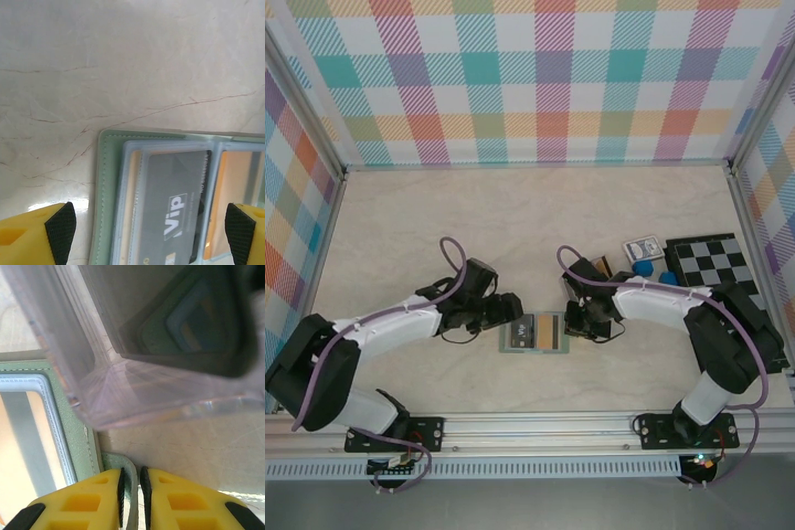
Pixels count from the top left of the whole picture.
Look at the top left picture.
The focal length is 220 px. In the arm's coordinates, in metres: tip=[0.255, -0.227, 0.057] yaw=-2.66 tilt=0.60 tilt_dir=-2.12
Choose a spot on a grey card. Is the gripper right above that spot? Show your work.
Grey card: at (174, 204)
Spot straight below the gripper: (117, 186)
Gap right in the image ≈ 0.038 m
Gap up in the image ≈ -0.019 m
Image right, in the arm's axes = (cos(yaw), sin(yaw)) = (cos(-2.66), sin(-2.66)) = (-0.886, -0.463)
Image up, in the arm's axes = (-sin(yaw), cos(yaw)) = (0.463, -0.886)
Move = gap right × image right + gap up × image up = 0.038 × (-0.886, -0.463) + (-0.019) × (0.463, -0.886) = (-0.042, -0.001) m
Goal = tip + move = (0.255, -0.227) + (-0.042, -0.001) = (0.213, -0.228) m
Distance to move = √((-0.042)² + (-0.001)²) = 0.042 m
Lined up (within 0.02 m)? 0.042 ≥ 0.02, so no
